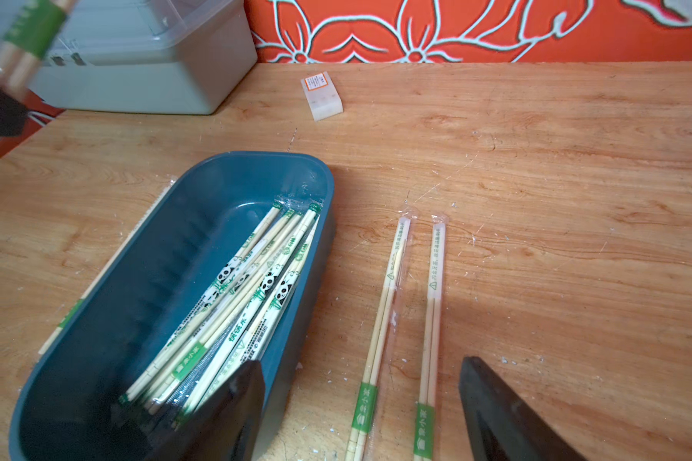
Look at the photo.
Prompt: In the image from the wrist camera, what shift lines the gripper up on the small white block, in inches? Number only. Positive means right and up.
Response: [-2.9, 3.4]

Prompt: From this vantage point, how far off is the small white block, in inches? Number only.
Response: 16.5

